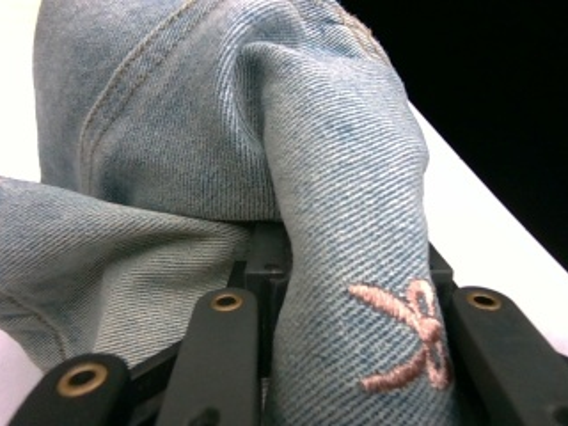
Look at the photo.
Q: In this photo, does the surface at <192, 100> lie less than 0.074m from the point the shot was taken from? (yes/no)
A: No
Q: In this photo, does the surface at <63, 199> lie less than 0.24m from the point the shot was taken from? (yes/no)
A: Yes
Q: In this photo, does the surface at <503, 213> lie less than 0.95m from the point the shot was taken from? (yes/no)
A: Yes
